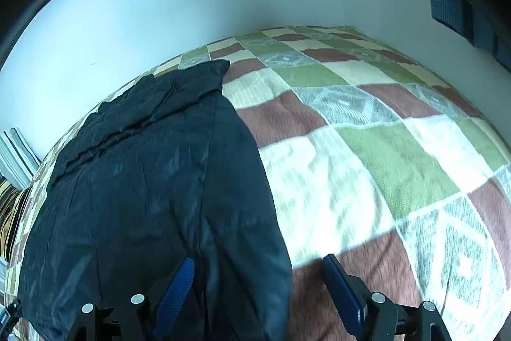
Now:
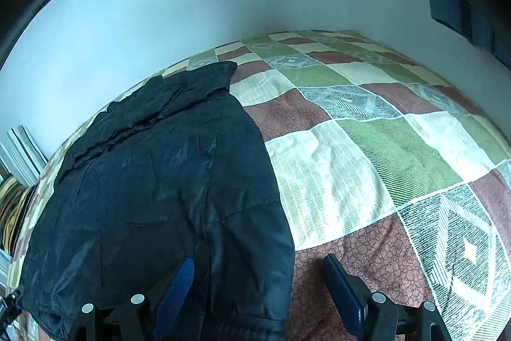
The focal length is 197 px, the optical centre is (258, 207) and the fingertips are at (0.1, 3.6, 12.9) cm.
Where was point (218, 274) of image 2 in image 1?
[215, 294]
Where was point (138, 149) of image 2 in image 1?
[129, 155]
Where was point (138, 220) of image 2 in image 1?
[132, 234]
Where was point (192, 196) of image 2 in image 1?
[186, 211]
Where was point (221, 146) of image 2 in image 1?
[213, 155]
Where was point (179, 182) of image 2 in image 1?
[171, 194]
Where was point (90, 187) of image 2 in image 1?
[83, 196]
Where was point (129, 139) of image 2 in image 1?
[120, 143]
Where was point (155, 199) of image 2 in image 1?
[148, 212]
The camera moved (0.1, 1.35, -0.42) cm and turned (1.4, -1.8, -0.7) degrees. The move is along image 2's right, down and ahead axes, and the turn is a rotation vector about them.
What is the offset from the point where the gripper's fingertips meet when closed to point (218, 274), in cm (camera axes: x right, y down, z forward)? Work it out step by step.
Same point in image 1: (215, 294)
Lens distortion: too large to triangulate
Depth by eye ≈ 10.1 cm
Right of the camera ≈ -2.2 cm
Down from the camera ≈ 3.7 cm
Offset = (right, down, depth) - fingertips = (-2.2, 3.7, 10.1) - (0.1, 3.6, 12.9) = (-2.3, 0.1, -2.8) cm
Between the fingers? maybe
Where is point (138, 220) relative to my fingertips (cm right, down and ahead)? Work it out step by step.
Same point in image 1: (132, 234)
Lens distortion: too large to triangulate
Depth by eye ≈ 14.4 cm
Right of the camera ≈ -10.2 cm
Down from the camera ≈ 1.1 cm
Offset = (right, down, depth) - fingertips = (-10.2, 1.1, 14.4) - (0.1, 3.6, 12.9) = (-10.3, -2.5, 1.5) cm
Between the fingers? no
